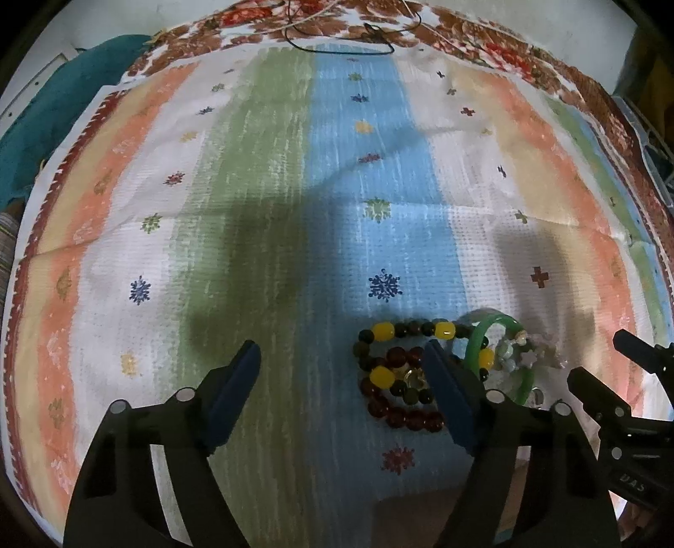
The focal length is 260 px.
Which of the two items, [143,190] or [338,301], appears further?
[143,190]

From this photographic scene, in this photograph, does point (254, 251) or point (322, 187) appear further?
point (322, 187)

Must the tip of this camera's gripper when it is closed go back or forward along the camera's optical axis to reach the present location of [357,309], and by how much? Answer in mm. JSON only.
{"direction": "forward", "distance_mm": 34}

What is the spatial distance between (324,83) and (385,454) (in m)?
0.381

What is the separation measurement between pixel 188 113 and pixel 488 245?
364mm

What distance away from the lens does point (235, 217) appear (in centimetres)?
18.4

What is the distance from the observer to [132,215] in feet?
0.586

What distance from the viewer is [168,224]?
0.177 meters

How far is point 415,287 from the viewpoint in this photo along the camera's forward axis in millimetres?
171

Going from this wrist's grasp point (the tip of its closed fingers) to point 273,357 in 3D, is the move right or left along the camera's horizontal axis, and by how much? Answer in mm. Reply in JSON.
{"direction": "left", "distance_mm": 41}

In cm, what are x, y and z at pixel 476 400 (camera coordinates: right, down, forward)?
(4.4, 4.0, 7.0)

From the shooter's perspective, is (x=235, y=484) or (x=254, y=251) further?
(x=254, y=251)

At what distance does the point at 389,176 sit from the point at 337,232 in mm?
70

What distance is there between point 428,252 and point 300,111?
20.2 centimetres

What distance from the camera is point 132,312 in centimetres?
14.8

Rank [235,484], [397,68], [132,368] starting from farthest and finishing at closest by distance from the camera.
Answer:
[397,68], [132,368], [235,484]

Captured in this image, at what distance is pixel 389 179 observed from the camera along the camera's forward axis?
20.1 cm

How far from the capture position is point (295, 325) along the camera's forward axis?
15.9 centimetres

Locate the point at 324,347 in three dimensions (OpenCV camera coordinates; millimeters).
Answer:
(-10, 43, 155)

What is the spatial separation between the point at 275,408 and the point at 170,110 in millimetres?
380

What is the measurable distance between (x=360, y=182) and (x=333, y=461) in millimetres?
201

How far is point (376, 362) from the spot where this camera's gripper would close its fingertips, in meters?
0.029

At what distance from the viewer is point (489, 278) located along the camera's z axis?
174 millimetres

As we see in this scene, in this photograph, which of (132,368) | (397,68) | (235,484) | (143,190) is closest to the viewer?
(235,484)

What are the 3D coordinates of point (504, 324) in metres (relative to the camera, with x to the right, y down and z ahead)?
(0.118, 0.033, 0.159)

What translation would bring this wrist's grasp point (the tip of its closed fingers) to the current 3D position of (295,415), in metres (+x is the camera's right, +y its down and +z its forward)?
(-0.027, 0.046, 0.007)

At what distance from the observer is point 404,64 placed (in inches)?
11.78
